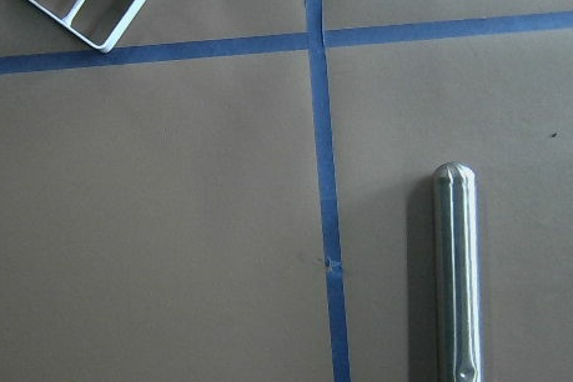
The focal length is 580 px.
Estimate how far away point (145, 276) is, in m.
0.340
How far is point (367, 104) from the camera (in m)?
0.339
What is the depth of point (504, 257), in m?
0.344
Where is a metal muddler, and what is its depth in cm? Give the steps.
Pixel: (457, 316)
Edge pixels: (438, 320), (480, 319)
Size in pixels = sqrt((480 - 438)**2 + (320 - 319)**2) = 42 px
Actual size ~ 2.3 cm
Depth = focal length * actual size / size in pixels = 580 * 2.3 / 42 = 31.8 cm
